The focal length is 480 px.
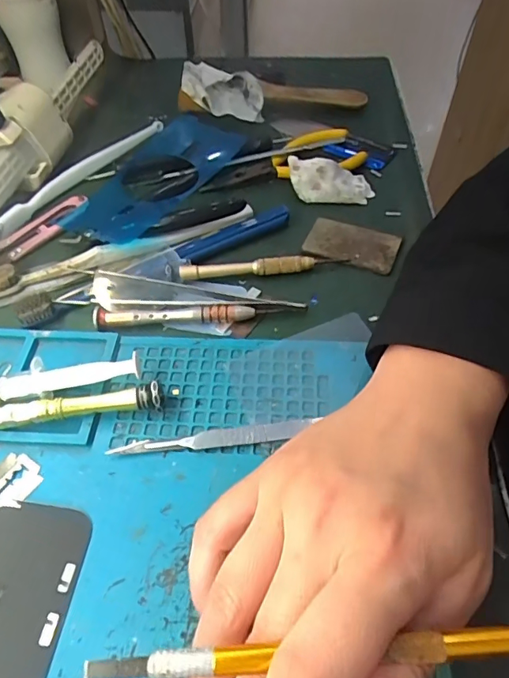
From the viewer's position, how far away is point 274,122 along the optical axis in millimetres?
417

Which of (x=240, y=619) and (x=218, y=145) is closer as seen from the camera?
(x=240, y=619)

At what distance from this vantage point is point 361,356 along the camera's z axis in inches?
10.39

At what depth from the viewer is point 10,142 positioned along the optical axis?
33.1 centimetres

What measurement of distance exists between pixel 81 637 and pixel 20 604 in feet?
0.093

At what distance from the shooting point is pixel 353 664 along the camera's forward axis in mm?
128

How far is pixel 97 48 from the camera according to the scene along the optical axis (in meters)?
0.418

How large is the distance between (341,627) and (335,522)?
0.031m

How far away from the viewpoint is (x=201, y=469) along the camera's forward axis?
9.00 inches

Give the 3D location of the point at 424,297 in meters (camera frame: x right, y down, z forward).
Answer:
(0.081, -0.020, 0.228)

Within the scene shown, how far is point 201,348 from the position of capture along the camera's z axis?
27.1cm

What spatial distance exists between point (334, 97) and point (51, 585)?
409 mm

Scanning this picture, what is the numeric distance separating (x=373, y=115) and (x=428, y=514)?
37.6cm

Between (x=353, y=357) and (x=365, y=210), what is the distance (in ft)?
0.428

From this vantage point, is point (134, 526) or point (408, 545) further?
point (134, 526)

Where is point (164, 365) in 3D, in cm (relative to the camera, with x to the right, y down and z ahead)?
(-5.0, 1.5, 26.6)

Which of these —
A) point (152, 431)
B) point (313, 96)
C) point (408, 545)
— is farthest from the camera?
point (313, 96)

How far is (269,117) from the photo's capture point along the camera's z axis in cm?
42.0

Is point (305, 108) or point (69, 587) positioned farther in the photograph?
point (305, 108)

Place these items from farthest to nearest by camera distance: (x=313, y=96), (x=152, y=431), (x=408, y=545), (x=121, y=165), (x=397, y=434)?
(x=313, y=96)
(x=121, y=165)
(x=152, y=431)
(x=397, y=434)
(x=408, y=545)

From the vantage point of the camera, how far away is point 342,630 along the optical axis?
0.430 ft

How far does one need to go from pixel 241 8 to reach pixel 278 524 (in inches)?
95.55

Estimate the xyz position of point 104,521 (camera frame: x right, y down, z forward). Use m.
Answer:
(-0.067, 0.082, 0.214)
